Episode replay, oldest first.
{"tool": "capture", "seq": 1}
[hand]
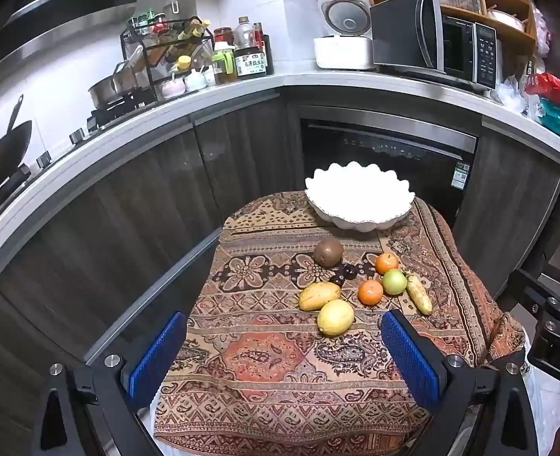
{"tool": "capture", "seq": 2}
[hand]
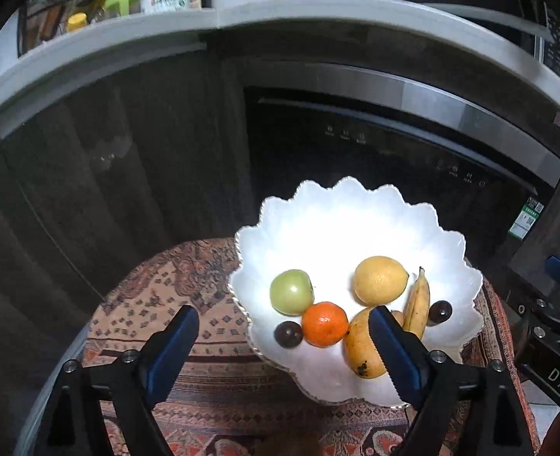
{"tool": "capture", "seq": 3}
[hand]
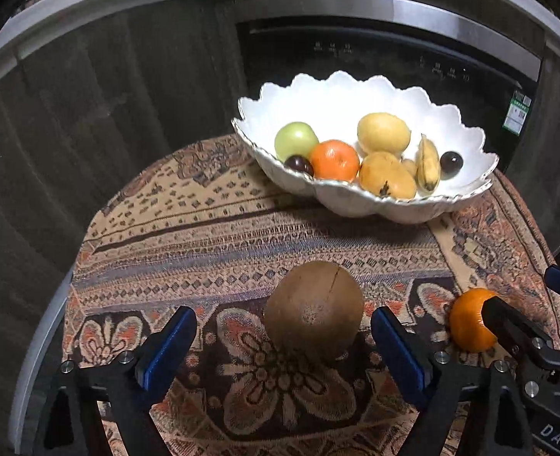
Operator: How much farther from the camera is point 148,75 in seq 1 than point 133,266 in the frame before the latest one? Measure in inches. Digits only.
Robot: 10.5
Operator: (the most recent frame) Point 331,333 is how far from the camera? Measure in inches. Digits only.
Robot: 4.4
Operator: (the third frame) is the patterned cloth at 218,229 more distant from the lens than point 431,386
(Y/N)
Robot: Y
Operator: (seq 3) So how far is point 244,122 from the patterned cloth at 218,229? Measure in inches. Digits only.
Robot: 4.2
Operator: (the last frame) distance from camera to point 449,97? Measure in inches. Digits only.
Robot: 11.5
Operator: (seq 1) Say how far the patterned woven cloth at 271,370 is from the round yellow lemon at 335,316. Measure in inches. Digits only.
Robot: 5.2
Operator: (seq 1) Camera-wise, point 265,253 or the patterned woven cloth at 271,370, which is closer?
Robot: patterned woven cloth at 271,370
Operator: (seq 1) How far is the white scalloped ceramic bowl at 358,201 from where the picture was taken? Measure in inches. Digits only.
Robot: 24.6
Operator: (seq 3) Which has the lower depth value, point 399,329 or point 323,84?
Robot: point 399,329
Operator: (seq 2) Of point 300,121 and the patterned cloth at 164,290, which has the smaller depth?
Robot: patterned cloth at 164,290
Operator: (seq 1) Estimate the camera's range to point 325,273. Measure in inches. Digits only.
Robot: 18.4
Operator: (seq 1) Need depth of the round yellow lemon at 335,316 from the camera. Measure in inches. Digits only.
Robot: 13.3
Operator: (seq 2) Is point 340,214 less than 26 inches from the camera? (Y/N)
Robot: Y
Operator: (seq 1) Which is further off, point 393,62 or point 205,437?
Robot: point 393,62
